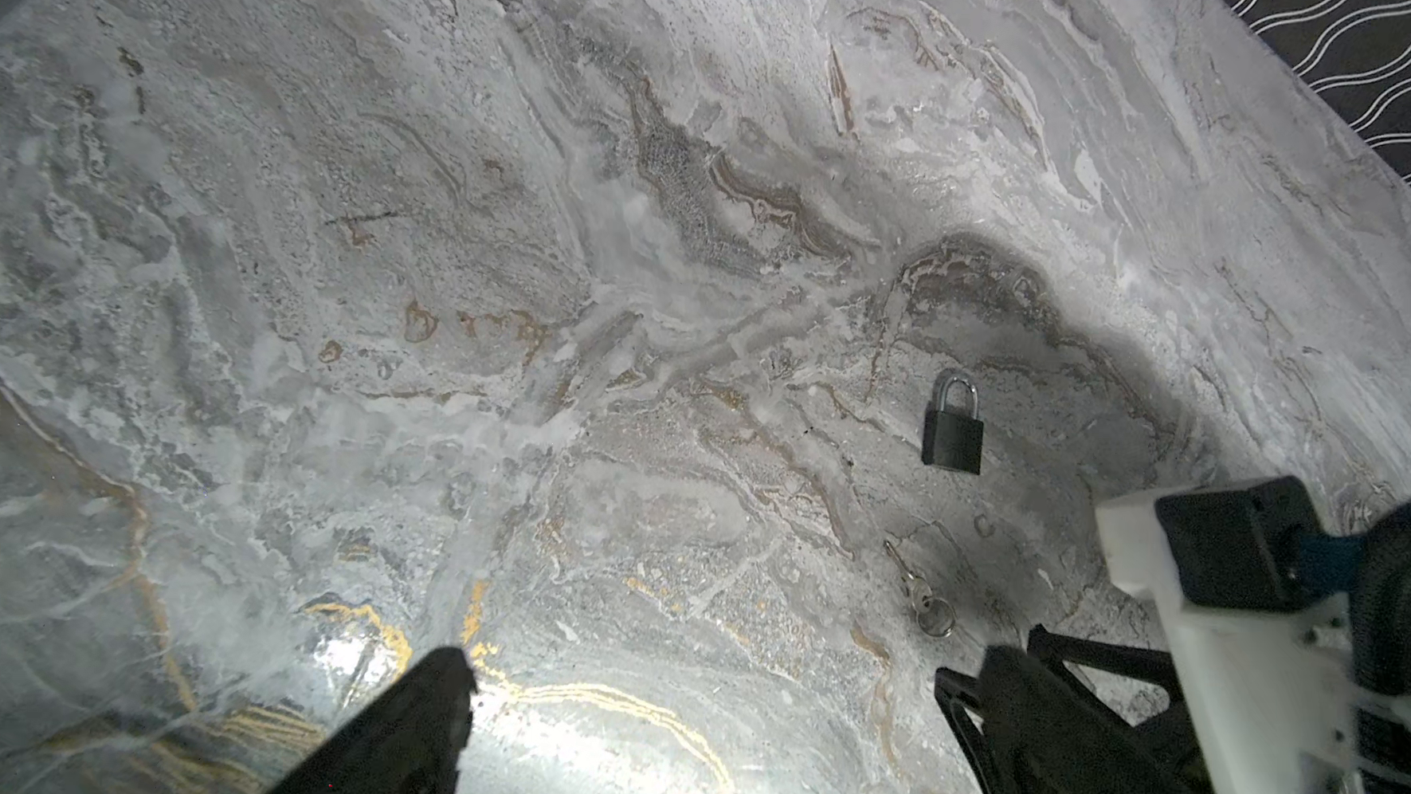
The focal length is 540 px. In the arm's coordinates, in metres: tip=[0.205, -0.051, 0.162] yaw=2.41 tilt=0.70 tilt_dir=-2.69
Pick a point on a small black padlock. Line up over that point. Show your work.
Small black padlock: at (955, 434)
Where the gripper would land: (617, 563)
Error right in the picture ≈ 0.177 m
Error up in the picture ≈ 0.056 m
Picture right, in the arm's axes = (cos(yaw), sin(yaw)) = (cos(2.41), sin(2.41)) = (-0.744, 0.668)
Picture up, in the arm's axes = (-sin(yaw), cos(yaw)) = (-0.668, -0.744)
Move = error right * picture right + error up * picture up = 0.177 * (-0.744, 0.668) + 0.056 * (-0.668, -0.744) = (-0.169, 0.077) m
New position = tip + move = (0.205, -0.051) + (-0.169, 0.077) = (0.036, 0.026) m
Length of the move = sqrt((-0.169)^2 + 0.077^2) = 0.186 m
Already lined up (within 0.02 m)? 0.186 >= 0.02, so no
